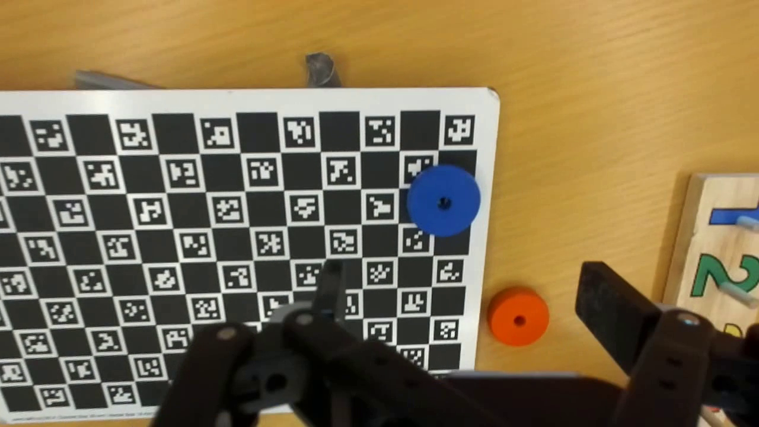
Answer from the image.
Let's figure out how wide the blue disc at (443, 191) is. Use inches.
1.5 inches
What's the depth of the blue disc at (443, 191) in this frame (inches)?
8.7 inches
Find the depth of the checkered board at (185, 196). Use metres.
0.225 metres
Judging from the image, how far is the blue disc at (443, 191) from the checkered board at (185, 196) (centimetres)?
13.3 centimetres
